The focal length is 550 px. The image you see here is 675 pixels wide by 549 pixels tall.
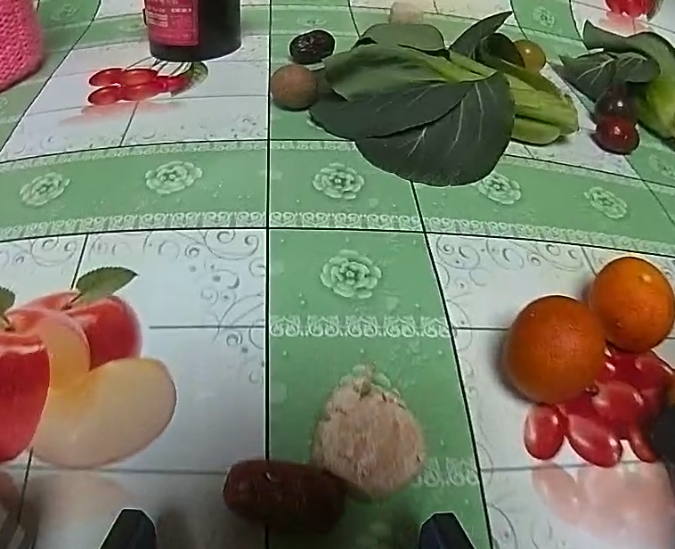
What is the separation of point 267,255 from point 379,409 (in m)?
0.079

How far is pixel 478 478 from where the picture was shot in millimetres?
140

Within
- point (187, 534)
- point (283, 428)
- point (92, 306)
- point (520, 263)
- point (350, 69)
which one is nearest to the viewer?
point (187, 534)

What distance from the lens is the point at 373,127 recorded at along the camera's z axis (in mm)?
244

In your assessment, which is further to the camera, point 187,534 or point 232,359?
point 232,359

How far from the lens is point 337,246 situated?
19.7cm

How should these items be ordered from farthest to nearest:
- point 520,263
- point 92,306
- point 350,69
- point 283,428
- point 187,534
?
point 350,69 → point 520,263 → point 92,306 → point 283,428 → point 187,534

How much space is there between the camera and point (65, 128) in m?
0.250

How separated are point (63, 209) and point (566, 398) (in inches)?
7.73

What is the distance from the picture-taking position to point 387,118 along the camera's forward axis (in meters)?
0.243

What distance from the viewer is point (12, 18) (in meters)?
0.266

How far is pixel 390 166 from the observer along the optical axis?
233mm

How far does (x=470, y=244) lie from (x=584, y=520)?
0.108 metres

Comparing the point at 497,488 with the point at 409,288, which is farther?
the point at 409,288

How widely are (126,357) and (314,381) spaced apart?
0.190 feet

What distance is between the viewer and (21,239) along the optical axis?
191 millimetres

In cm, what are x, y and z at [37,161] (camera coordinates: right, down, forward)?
(-13.7, -6.0, 22.9)

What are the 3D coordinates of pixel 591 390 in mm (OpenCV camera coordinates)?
(83, 34, 163)

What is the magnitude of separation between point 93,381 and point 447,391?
4.17 inches

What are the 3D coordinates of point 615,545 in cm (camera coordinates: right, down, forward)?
(8.1, 7.1, 12.7)

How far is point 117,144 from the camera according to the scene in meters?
0.238

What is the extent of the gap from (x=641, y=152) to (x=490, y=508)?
0.823 feet

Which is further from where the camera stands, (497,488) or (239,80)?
(239,80)
